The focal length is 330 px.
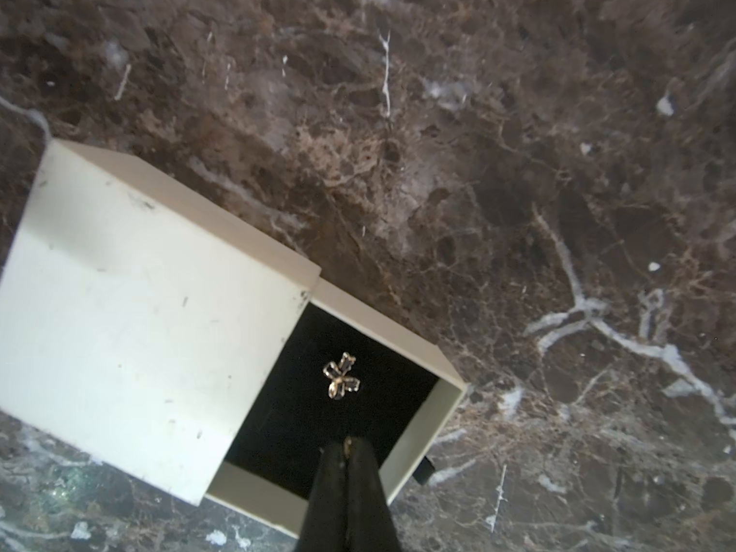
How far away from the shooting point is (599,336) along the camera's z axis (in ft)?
0.48

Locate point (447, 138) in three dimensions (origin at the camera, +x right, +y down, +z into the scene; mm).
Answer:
(29, -48, 123)

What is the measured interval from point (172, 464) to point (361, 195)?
107 millimetres

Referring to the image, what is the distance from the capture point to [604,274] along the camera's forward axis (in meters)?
0.14

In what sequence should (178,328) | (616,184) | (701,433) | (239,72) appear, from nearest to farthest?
(178,328) → (239,72) → (616,184) → (701,433)

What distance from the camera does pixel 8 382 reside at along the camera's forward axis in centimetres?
9.0

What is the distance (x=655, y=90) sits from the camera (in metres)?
0.13

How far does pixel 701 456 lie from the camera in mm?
162

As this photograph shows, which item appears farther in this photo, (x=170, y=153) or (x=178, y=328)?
(x=170, y=153)

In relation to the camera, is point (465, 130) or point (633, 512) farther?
point (633, 512)

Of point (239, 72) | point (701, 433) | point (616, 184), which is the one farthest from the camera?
point (701, 433)

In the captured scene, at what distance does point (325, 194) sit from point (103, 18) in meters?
0.09

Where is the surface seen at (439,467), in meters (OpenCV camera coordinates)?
(0.032, 0.082, 0.152)

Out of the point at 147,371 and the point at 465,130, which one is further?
the point at 465,130

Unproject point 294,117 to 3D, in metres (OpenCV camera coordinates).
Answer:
(-0.027, -0.054, 0.117)

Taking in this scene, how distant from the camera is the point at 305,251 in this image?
127 millimetres

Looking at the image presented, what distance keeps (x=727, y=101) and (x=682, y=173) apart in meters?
0.03

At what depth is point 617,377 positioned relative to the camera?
15.0 cm

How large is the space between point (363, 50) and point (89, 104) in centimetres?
10.0

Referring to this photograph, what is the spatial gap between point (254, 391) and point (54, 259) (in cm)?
6.5

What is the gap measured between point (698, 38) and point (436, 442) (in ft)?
0.57

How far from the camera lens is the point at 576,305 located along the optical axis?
141 mm

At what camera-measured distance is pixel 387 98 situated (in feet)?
0.39
